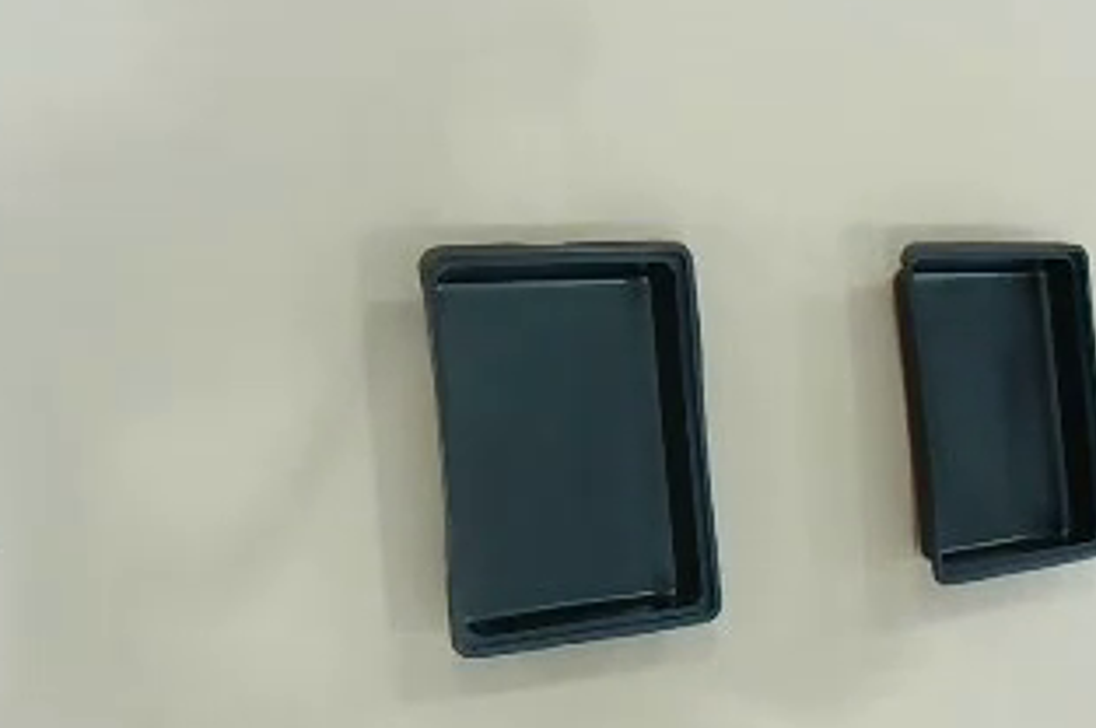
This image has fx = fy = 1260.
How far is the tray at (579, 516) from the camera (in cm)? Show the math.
True span ~ 18.9 cm
Edge pixels: (555, 249), (587, 639)
Span in the image = sqrt((587 - 555)**2 + (639 - 249)**2) = 391 px
Distance = focal length * true span / span in the image = 1260 * 18.9 / 391 = 60.9 cm
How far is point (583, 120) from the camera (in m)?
0.618
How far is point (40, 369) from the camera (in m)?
0.517
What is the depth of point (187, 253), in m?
0.542
